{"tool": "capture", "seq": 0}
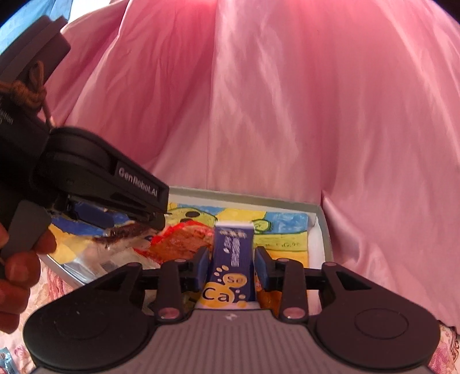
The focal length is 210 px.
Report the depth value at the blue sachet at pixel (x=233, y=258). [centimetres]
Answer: About 11.8cm from the camera.
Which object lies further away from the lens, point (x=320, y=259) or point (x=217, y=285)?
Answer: Point (x=320, y=259) is the farther one.
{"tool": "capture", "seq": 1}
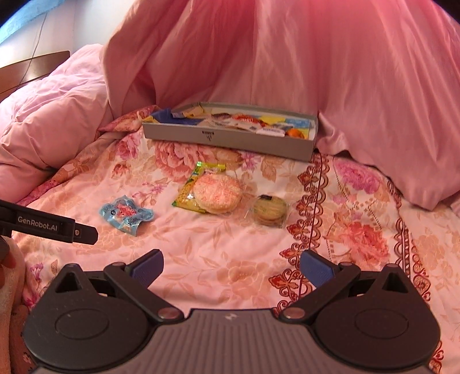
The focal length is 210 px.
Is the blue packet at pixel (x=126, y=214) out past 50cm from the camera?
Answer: No.
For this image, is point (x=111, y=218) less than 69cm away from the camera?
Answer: Yes.
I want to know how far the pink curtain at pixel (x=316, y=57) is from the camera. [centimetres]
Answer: Estimated at 42.9cm.
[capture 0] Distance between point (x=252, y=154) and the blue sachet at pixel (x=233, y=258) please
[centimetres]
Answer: Roughly 22.1cm.
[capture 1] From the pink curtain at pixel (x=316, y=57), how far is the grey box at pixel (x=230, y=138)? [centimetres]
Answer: I'd say 35.2cm.
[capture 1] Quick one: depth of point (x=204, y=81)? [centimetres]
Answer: Approximately 61.0cm.
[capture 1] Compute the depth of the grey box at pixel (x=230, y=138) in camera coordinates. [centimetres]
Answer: Estimated at 35.3cm.
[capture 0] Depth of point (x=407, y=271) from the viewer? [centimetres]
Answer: Close to 18.4cm.
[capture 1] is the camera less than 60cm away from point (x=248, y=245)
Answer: Yes.
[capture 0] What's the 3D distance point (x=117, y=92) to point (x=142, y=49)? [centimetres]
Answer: They're about 9.7cm apart.
